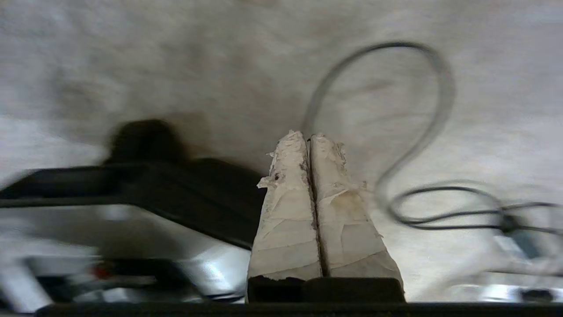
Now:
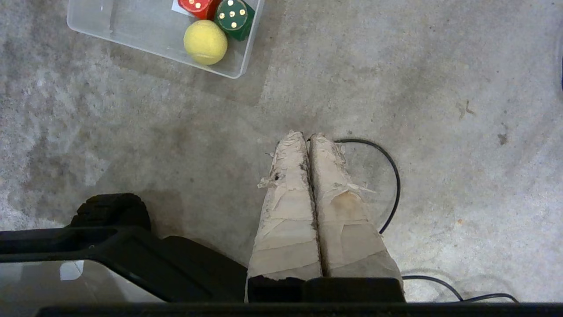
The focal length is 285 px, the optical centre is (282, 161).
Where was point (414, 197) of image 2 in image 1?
[463, 108]
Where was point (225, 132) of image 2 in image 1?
[243, 44]
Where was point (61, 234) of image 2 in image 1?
[96, 175]
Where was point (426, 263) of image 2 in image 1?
[464, 174]
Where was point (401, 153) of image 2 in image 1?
[455, 58]
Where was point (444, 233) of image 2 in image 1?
[492, 145]
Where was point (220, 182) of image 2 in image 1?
[244, 101]
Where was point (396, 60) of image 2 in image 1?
out of view
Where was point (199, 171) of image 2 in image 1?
[221, 90]
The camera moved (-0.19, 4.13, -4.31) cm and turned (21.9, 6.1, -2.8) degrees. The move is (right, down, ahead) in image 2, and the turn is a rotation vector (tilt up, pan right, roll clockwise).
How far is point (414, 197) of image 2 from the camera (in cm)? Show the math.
Match in image 1: (463, 108)
Lens distortion: small
With the camera's turn undone = (463, 108) rotated by (-21.9, -6.1, 2.8) degrees = (424, 226)
Shift in y = 226 - 197 = 29 px
Pixels from centre = 226 - 161 = 65 px
Depth = (focal length * move down - pixels from centre * move ahead) / shift = (285 * 4.13 - 65 * (-4.31)) / 29 = (1177.05 - (-280.15)) / 29 = 1457.2 / 29 = 50.2 cm
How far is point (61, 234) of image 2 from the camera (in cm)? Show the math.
Match in image 1: (96, 175)
Lens distortion: small
With the camera's turn undone = (96, 175) rotated by (-21.9, -6.1, 2.8) degrees = (24, 287)
Shift in y = 287 - 234 = 53 px
Pixels from centre = 287 - 161 = 126 px
Depth = (focal length * move down - pixels from centre * move ahead) / shift = (285 * 4.13 - 126 * (-4.31)) / 53 = (1177.05 - (-543.06)) / 53 = 1720.11 / 53 = 32.5 cm
